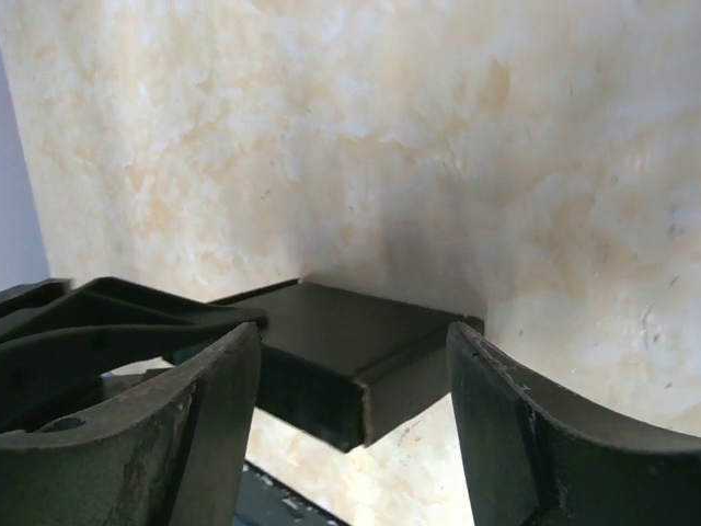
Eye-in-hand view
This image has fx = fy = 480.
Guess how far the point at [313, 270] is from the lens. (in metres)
around 0.297 m
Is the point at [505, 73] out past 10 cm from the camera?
yes
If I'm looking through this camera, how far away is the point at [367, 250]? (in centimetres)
around 26.3 cm
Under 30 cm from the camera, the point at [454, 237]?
yes
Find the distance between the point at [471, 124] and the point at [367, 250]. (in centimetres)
around 9.0 cm
